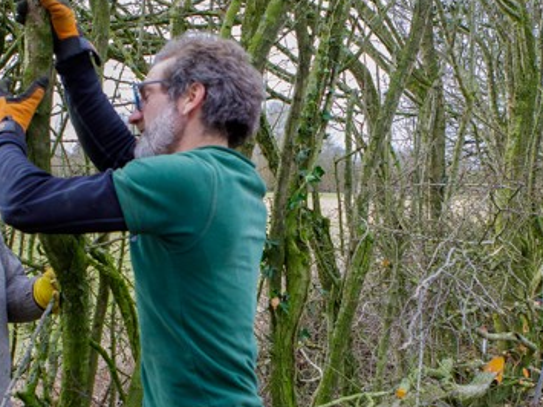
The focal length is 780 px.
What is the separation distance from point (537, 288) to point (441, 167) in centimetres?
189

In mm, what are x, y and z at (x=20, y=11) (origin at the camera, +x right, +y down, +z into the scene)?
(-633, -482, 2033)

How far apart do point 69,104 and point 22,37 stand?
0.24 meters

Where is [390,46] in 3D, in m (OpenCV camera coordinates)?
(0.76, -0.99, 5.00)

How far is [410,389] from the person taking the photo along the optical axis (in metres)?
3.65

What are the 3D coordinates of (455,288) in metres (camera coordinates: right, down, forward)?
(0.97, 0.45, 4.07)

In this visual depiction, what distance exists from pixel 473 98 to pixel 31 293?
445 cm

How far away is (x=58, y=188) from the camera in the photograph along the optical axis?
1.75 metres

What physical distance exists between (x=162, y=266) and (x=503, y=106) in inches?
248

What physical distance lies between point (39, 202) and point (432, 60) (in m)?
4.37

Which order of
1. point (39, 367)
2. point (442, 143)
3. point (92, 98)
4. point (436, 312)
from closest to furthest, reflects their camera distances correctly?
1. point (92, 98)
2. point (39, 367)
3. point (436, 312)
4. point (442, 143)

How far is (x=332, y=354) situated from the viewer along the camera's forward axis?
336 centimetres

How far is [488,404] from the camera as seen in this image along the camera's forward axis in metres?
4.72

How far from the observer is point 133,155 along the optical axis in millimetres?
2319

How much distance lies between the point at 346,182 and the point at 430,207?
0.69m

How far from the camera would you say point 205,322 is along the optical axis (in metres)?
1.94

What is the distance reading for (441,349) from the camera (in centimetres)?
444

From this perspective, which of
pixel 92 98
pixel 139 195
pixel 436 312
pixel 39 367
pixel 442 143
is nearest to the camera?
pixel 139 195

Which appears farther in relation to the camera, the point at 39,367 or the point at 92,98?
the point at 39,367

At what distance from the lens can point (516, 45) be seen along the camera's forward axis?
267 inches

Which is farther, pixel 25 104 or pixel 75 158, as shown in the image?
pixel 75 158

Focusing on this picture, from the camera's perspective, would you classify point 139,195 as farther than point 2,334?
No

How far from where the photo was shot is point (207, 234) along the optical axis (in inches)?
73.5
